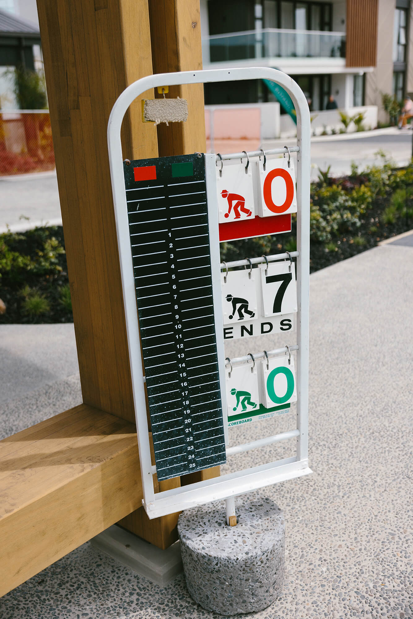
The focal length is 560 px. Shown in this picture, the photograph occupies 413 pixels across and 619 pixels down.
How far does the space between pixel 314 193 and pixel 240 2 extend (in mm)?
19343

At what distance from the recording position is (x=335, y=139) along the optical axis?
81.3ft

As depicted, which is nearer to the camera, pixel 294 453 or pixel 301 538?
pixel 301 538

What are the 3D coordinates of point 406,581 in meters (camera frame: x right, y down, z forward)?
(0.82, 1.12, 2.30)

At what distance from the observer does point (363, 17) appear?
28.9m

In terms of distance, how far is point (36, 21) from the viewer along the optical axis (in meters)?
18.4

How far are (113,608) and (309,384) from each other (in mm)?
2219

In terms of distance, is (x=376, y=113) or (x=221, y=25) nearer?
(x=221, y=25)

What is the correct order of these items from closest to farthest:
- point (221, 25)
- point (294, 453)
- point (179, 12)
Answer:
point (179, 12)
point (294, 453)
point (221, 25)

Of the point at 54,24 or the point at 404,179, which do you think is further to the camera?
the point at 404,179

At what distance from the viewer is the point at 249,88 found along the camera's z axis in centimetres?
2494

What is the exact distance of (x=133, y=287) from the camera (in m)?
1.89

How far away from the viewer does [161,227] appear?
1.89 metres

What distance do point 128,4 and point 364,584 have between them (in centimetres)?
237

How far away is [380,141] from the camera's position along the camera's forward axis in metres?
23.2

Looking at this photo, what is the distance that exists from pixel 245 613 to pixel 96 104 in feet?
6.65

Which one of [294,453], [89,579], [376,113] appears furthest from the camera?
[376,113]

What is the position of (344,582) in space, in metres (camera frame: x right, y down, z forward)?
(0.57, 1.13, 2.32)

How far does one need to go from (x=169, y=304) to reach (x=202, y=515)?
943mm

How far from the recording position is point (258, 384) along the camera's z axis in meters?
2.16

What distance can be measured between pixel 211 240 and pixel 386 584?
1.58 meters

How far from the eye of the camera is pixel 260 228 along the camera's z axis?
203 centimetres

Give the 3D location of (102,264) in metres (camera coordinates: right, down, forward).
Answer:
(-0.42, -0.18, 2.26)
